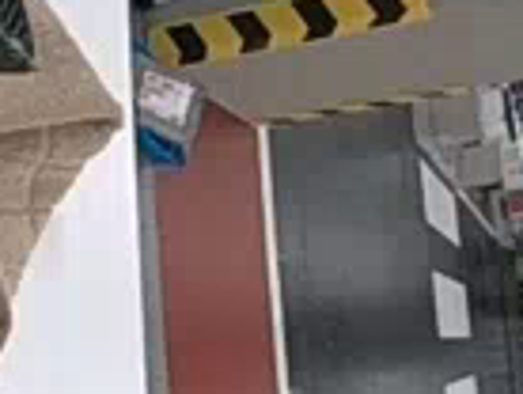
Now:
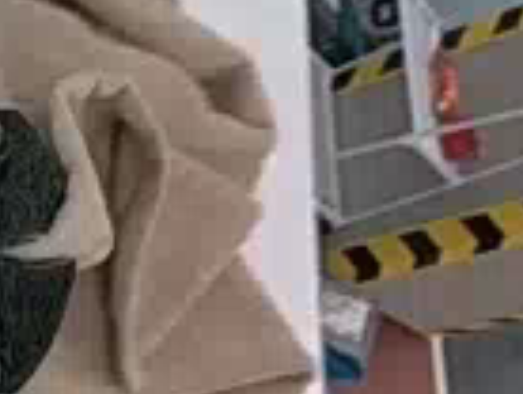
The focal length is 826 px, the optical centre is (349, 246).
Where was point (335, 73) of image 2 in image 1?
out of view
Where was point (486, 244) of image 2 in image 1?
[318, 30]
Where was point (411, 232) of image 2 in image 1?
[239, 13]
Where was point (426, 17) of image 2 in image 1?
out of view
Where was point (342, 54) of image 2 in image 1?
out of view
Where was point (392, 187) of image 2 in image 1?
out of view
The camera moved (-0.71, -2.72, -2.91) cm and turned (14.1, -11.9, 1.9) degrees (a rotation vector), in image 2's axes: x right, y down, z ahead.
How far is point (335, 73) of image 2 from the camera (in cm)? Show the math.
In image 1: out of view, so can't triangulate
Depth by eye ≈ 268.4 cm
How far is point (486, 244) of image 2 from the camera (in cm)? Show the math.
In image 1: (318, 30)
Lens distortion: small
Corrected for the turn = (318, 30) rotated by (-14.1, 11.9, -1.9) degrees = (486, 236)
Disparity in y = 236 − 244 = -8 px, too small to triangulate
Depth by eye ≈ 229.5 cm
